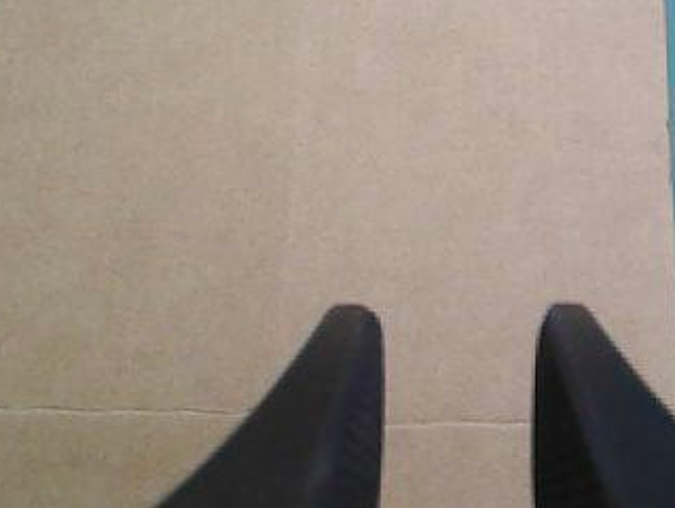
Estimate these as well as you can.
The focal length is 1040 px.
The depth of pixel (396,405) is 10.7 inches.
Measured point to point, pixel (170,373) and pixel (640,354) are 4.7 inches apart.
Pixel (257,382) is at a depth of 10.8 inches.
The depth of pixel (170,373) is 10.9 inches.
